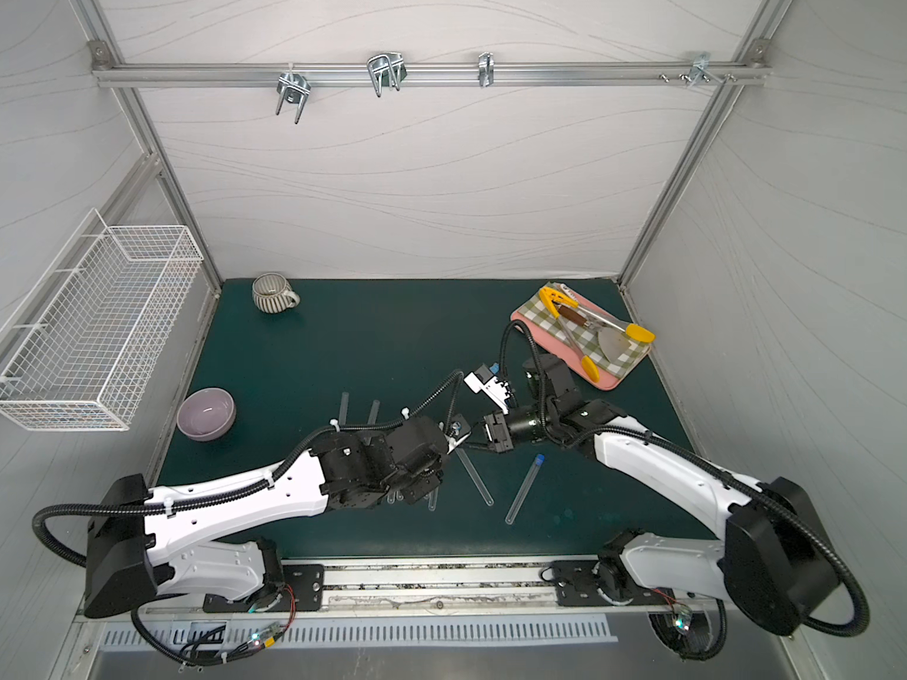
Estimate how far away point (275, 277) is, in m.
1.166
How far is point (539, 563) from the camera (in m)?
0.786
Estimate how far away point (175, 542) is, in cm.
41.2
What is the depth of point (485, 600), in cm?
73.9
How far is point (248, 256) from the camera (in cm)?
119.7
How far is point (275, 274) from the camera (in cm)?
115.8
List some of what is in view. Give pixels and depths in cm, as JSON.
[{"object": "striped ceramic cup", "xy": [271, 290], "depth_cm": 119.6}, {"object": "yellow handled metal tongs", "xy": [555, 300], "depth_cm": 116.4}, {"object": "pink plastic tray", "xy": [594, 305], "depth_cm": 117.2}, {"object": "aluminium base rail", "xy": [351, 584], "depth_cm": 76.1}, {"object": "green white checkered cloth", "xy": [602, 342], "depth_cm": 107.6}, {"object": "white slotted cable duct", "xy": [591, 627], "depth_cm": 71.7}]
